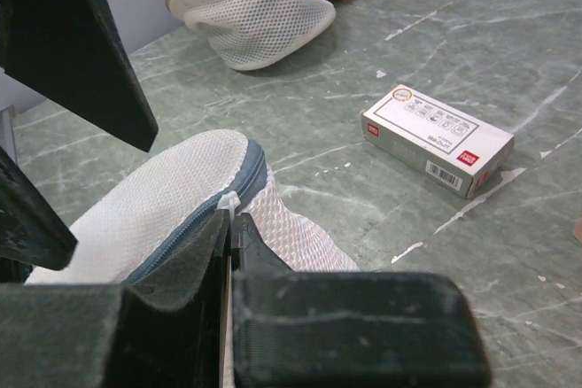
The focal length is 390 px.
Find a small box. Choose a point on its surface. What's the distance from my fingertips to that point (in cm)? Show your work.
Where the fingertips would meet: at (233, 222), depth ≈ 14.9 cm
Small box: at (437, 140), depth ≈ 32.2 cm
Ahead = object depth - fingertip depth = 32.2 - 14.9 = 17.3 cm
Right of the fingertips ≈ 16.4 cm
Down from the fingertips ≈ -4.7 cm
Distance = sqrt(ahead^2 + right^2 + down^2) = sqrt(17.3^2 + 16.4^2 + (-4.7)^2) = 24.3 cm
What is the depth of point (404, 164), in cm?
35.5
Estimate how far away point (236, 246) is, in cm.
10.6
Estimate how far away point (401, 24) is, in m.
0.484
